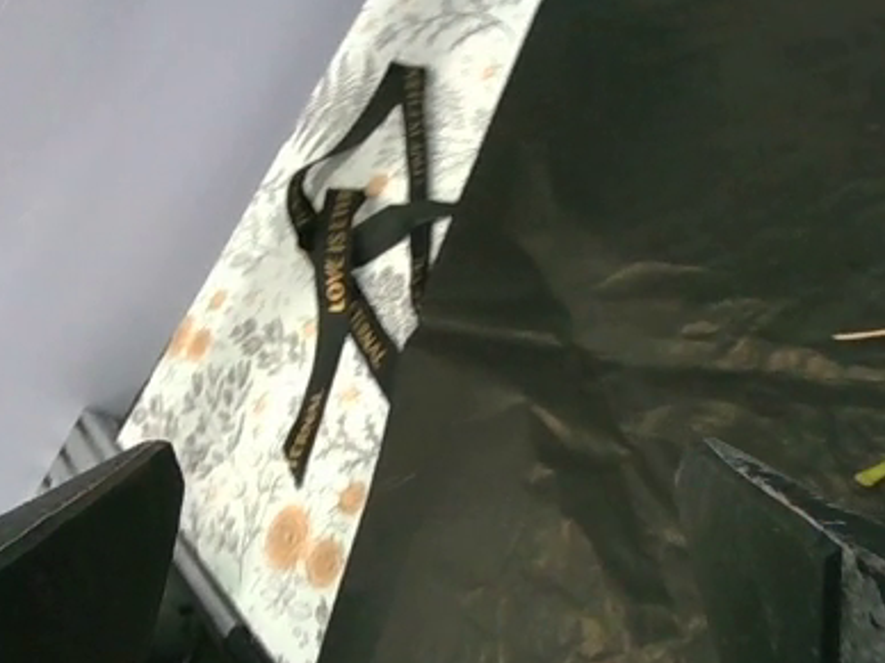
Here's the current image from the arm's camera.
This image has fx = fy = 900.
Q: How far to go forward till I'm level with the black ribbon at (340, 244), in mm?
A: Still 341 millimetres.
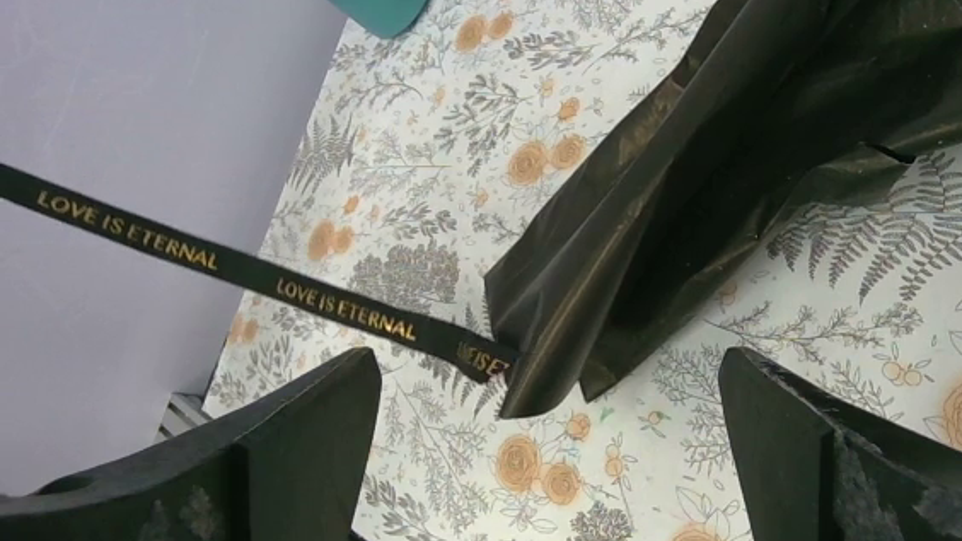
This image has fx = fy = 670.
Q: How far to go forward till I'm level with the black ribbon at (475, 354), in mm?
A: Still 136 millimetres.
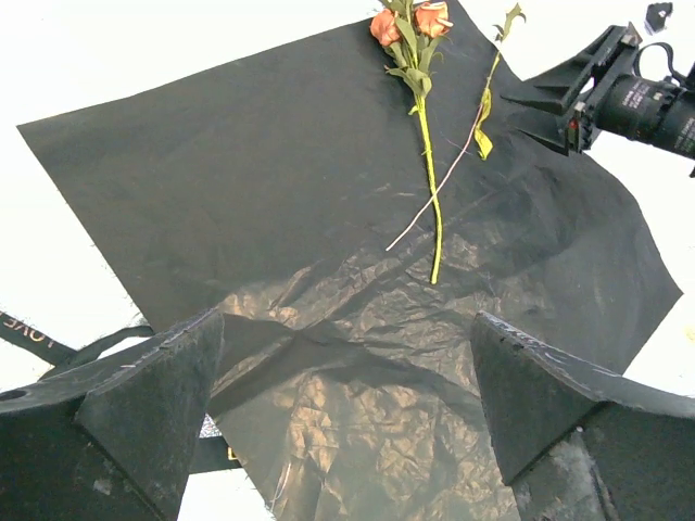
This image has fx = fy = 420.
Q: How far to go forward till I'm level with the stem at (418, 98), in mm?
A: Still 375 millimetres.
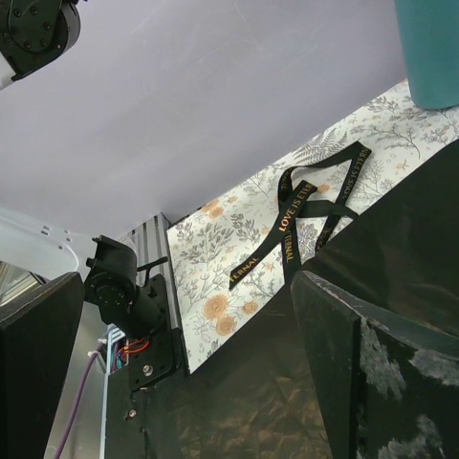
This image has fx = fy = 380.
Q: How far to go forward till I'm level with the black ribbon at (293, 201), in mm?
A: Still 303 millimetres.
